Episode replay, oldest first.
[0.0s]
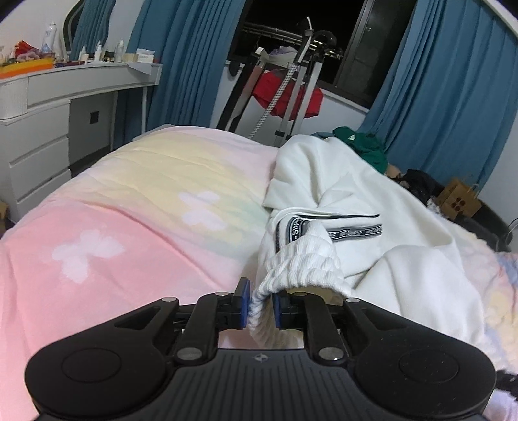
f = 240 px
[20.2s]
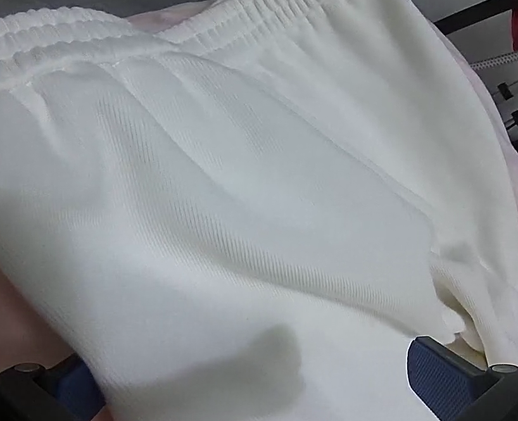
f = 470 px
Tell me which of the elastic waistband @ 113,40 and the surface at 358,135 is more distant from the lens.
Farther: the surface at 358,135
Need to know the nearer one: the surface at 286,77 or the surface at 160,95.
It's the surface at 160,95.
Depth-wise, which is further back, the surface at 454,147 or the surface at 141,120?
The surface at 454,147 lies farther out.
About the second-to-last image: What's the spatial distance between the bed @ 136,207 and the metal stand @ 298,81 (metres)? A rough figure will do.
My estimate is 1.2 m.
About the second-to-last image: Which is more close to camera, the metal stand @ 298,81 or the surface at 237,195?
The surface at 237,195 is the nearer one.
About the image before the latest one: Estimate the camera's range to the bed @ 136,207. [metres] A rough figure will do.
I'd say 0.3 m.
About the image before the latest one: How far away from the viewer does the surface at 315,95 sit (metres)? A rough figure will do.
1.3 m.
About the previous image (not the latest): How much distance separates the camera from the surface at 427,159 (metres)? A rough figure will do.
That's 1.7 m.
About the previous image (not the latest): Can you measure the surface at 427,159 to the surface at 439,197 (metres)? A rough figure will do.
Looks like 0.3 m.
